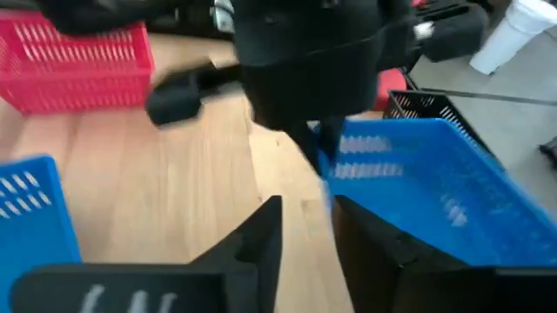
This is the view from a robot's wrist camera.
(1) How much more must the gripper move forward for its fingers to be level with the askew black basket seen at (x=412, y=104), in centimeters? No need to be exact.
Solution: About 34cm, forward only.
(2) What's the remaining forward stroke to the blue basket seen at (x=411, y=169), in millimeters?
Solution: 148mm more.
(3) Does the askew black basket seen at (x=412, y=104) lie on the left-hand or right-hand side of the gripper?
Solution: The askew black basket seen at (x=412, y=104)? right.
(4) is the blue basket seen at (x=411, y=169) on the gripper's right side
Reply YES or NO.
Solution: YES
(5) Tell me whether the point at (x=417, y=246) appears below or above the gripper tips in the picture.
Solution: The point at (x=417, y=246) appears below the gripper tips in the picture.
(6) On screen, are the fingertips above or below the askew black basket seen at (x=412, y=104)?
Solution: The fingertips appear below the askew black basket seen at (x=412, y=104) in the image.
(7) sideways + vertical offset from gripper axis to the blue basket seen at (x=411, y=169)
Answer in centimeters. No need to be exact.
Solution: It's 11cm to the right and 5cm down in the gripper's frame.
